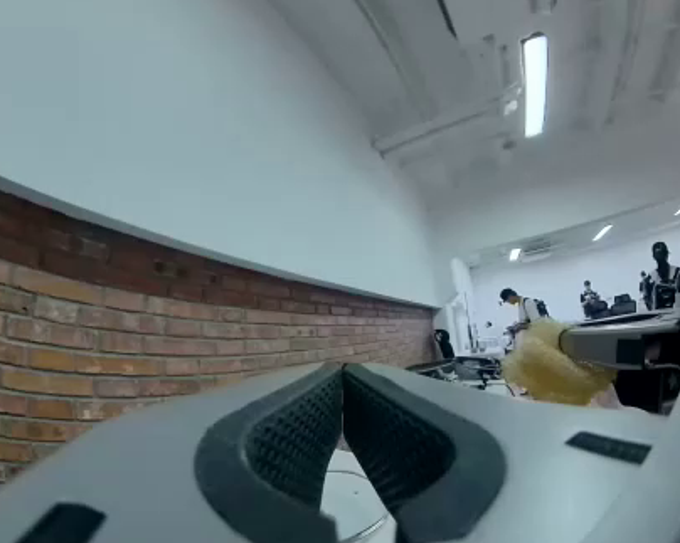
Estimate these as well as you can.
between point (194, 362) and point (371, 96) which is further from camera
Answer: point (371, 96)
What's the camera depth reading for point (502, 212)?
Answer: 10.6 feet
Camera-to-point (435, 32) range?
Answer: 4.7 feet
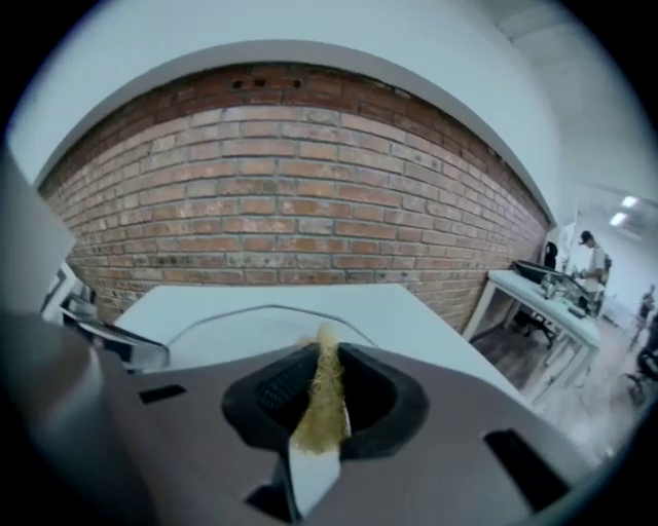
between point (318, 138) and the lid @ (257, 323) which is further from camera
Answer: point (318, 138)
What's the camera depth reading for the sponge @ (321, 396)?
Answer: 0.3 feet
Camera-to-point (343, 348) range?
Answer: 0.3 feet
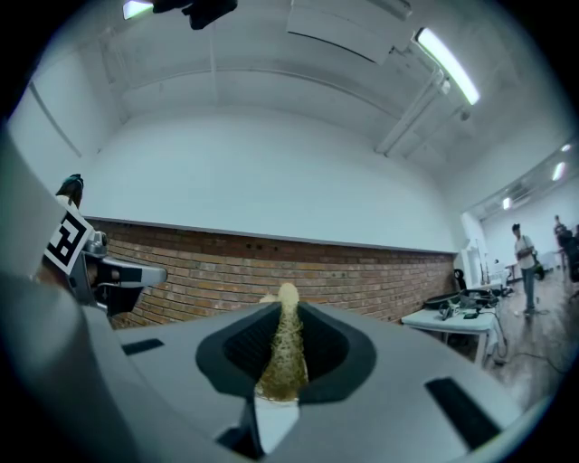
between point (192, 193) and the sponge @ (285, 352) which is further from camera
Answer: point (192, 193)
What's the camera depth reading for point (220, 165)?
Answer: 3.1 feet
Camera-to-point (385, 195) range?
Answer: 4.1 feet
